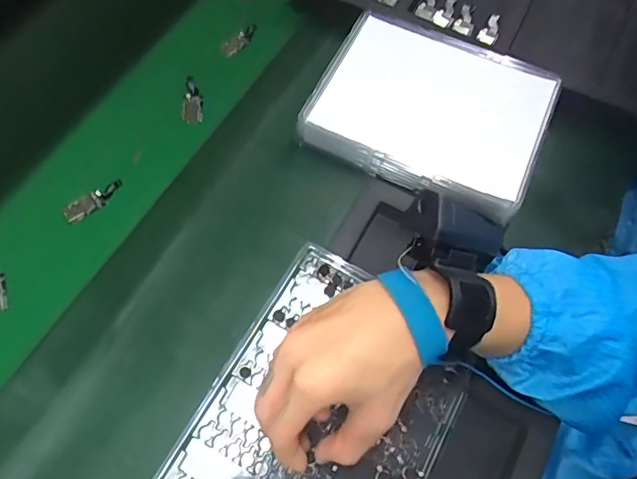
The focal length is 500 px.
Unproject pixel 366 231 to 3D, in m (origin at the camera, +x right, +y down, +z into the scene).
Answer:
(0.044, -0.008, 0.468)

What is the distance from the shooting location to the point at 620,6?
0.66 metres

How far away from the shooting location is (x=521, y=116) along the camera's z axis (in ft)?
1.92

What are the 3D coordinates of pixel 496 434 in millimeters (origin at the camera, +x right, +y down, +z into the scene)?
(143, 157, 400)

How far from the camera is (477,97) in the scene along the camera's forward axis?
0.58 m

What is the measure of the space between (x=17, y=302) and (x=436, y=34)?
48.1 cm

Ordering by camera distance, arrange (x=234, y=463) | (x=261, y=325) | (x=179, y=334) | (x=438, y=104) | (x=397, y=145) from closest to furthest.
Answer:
(x=234, y=463) < (x=261, y=325) < (x=179, y=334) < (x=438, y=104) < (x=397, y=145)

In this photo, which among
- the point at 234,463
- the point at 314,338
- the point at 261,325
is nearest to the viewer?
the point at 314,338

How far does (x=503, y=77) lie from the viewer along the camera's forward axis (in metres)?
0.53

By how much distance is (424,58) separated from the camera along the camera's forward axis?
0.56 meters

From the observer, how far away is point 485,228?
19.04 inches

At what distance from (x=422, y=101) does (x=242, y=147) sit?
0.835 ft

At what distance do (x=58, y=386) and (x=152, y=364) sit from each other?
75 millimetres

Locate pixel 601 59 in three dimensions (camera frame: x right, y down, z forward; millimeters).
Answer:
(410, -260, 730)

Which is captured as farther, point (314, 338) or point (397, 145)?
point (397, 145)

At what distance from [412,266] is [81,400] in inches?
11.22

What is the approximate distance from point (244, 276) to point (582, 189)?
0.38 meters

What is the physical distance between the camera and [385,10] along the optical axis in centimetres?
55.0

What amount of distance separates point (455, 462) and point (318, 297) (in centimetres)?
17.1

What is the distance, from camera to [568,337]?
319 mm

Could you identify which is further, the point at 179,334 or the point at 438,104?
the point at 438,104

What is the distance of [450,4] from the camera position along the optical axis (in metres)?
0.58

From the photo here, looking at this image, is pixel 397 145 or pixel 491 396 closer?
pixel 491 396
